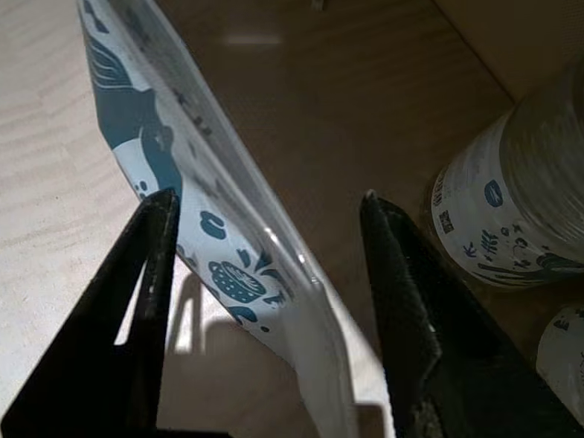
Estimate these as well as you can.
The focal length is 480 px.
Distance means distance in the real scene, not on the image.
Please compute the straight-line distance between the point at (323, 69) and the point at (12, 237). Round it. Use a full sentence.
The distance from the point at (323, 69) to the point at (12, 237) is 19cm.
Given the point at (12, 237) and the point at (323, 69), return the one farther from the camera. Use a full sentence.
Of the point at (12, 237) and the point at (323, 69), the one with the larger depth is the point at (323, 69).
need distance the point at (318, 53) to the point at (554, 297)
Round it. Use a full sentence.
The distance from the point at (318, 53) to the point at (554, 297) is 17cm.
